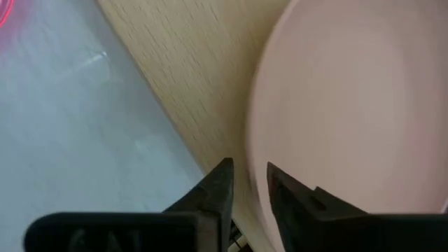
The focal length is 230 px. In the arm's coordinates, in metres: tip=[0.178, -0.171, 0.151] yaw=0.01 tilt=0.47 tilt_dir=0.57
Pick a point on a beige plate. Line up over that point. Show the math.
Beige plate: pixel (348, 125)
Going straight down, the gripper lands at: (236, 160)
Gap right in the image ≈ 0.084 m
Gap up in the image ≈ 0.016 m
Image right, in the arm's axes = (cos(yaw), sin(yaw)) = (cos(0.01), sin(0.01)) = (1.000, 0.010)
Image up, in the arm's axes = (-sin(yaw), cos(yaw)) = (-0.010, 1.000)
Move = gap right · image right + gap up · image up = 0.084 · (1.000, 0.010) + 0.016 · (-0.010, 1.000) = (0.084, 0.017) m
New position = tip + move = (0.178, -0.171) + (0.084, 0.017) = (0.262, -0.154) m
Length of the move = √(0.084² + 0.017²) = 0.086 m
Lined up to begin with (within 0.02 m)? 0.086 ≥ 0.02, so no
